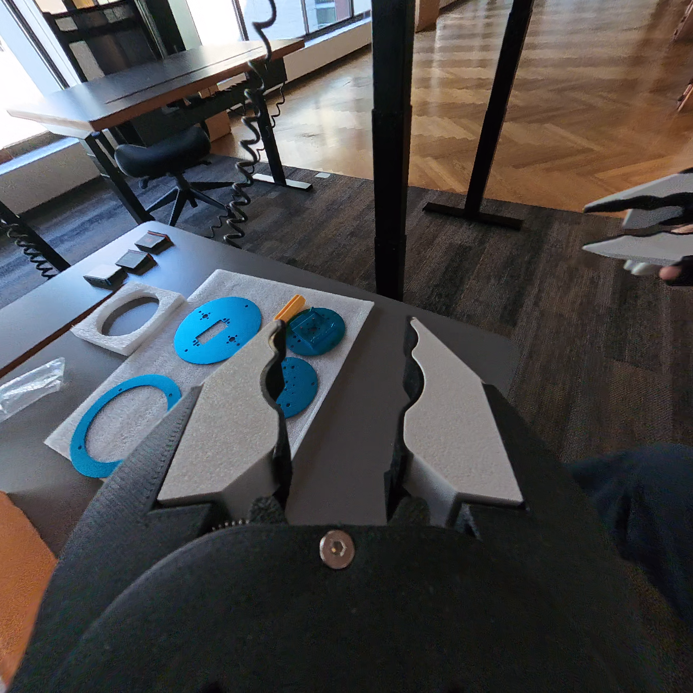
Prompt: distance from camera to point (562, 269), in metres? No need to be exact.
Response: 1.37 m.

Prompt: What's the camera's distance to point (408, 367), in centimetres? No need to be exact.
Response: 10 cm.

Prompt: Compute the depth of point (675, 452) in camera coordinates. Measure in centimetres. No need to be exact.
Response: 35 cm.

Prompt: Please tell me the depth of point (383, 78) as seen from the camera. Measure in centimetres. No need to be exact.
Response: 54 cm.

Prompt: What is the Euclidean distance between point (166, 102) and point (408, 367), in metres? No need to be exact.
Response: 1.56 m.

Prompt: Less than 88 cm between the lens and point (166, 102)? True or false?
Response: False.

